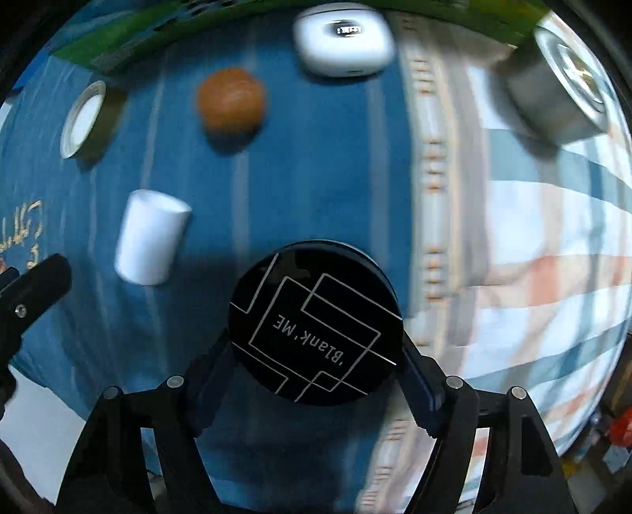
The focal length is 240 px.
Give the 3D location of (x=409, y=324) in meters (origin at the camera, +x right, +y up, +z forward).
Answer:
(0.042, -0.025, 0.100)

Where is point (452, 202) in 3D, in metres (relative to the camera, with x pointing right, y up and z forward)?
(0.059, 0.028, 0.089)

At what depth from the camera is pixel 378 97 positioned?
0.085 metres

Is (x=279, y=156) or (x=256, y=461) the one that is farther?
(x=256, y=461)

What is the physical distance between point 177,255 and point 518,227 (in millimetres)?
170

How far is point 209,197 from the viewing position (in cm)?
10.1

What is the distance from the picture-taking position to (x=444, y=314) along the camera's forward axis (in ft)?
0.320

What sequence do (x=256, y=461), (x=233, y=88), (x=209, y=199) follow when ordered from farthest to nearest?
(x=256, y=461)
(x=209, y=199)
(x=233, y=88)

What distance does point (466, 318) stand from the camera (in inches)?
3.80

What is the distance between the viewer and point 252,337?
3.31 inches

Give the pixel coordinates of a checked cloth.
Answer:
(553, 277)

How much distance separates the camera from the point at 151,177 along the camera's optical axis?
0.338ft

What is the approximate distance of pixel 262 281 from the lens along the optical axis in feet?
0.259

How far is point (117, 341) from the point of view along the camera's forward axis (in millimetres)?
126

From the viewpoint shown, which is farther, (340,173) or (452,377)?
(340,173)

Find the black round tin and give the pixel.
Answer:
(316,322)

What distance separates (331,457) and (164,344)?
12.5 cm

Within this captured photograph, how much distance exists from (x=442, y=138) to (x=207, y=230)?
11.4 cm

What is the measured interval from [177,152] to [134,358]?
135mm
